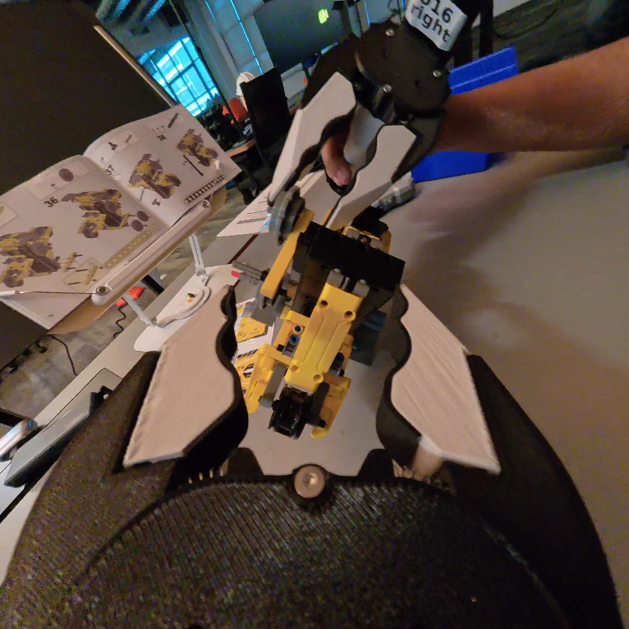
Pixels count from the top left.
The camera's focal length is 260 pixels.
what is distance of the spot at x=97, y=13 to the camera
Depth: 419.0 cm.
What is the depth separation between the spot at x=559, y=424 and the spot at x=280, y=123, the farther of the two?
185.5 cm, approximately.
Can you estimate how far the spot at x=299, y=325 is from the spot at x=304, y=126?
About 13.1 cm apart.
How far off is the spot at x=431, y=271 from whoever took this picture?
31.6 cm.
How far is it from the spot at x=431, y=271 over to the spot at x=578, y=420?
It's about 19.1 cm.
Measure how far the spot at x=280, y=123 and the spot at x=559, y=424 are from each other.
roughly 244.7 cm
